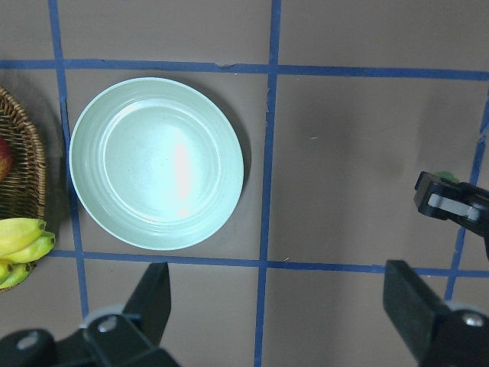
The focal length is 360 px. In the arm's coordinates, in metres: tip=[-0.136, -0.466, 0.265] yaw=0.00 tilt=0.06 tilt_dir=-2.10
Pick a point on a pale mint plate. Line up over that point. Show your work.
Pale mint plate: at (157, 157)
Going straight down, the gripper lands at: (272, 158)
Error right in the image ≈ -0.133 m
Error up in the image ≈ 0.004 m
Image right, in the arm's axes = (cos(yaw), sin(yaw)) = (cos(0.00), sin(0.00)) = (1.000, 0.000)
Image up, in the arm's axes = (-sin(yaw), cos(yaw)) = (0.000, 1.000)
Move = error right * image right + error up * image up = -0.133 * (1.000, 0.000) + 0.004 * (0.000, 1.000) = (-0.133, 0.004) m
Target = tip + move = (-0.136, -0.466) + (-0.133, 0.004) = (-0.269, -0.462) m
Distance to move = sqrt((-0.133)^2 + 0.004^2) = 0.133 m
Lined up before moving (within 0.02 m)? 0.133 >= 0.02, so no
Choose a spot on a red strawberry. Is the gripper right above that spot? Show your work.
Red strawberry: at (5, 153)
Going straight down, the gripper lands at: (272, 158)
Error right in the image ≈ -0.293 m
Error up in the image ≈ 0.015 m
Image right, in the arm's axes = (cos(yaw), sin(yaw)) = (cos(0.00), sin(0.00)) = (1.000, 0.000)
Image up, in the arm's axes = (-sin(yaw), cos(yaw)) = (0.000, 1.000)
Move = error right * image right + error up * image up = -0.293 * (1.000, 0.000) + 0.015 * (0.000, 1.000) = (-0.293, 0.015) m
Target = tip + move = (-0.136, -0.466) + (-0.293, 0.015) = (-0.429, -0.451) m
Distance to move = sqrt((-0.293)^2 + 0.015^2) = 0.293 m
Lined up (within 0.02 m)? 0.293 >= 0.02, so no
